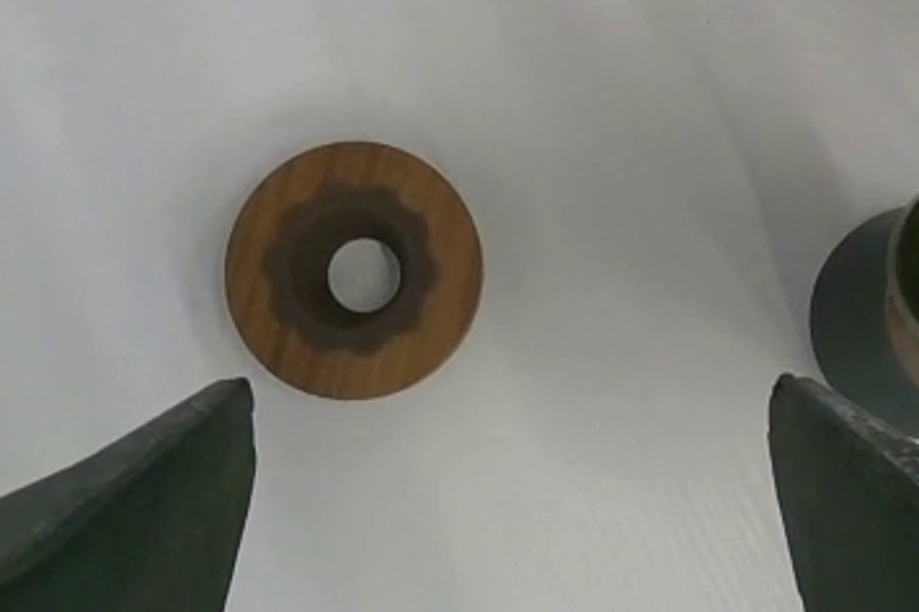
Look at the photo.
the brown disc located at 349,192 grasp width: 3.9 in
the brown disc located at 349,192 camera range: 15.3 in
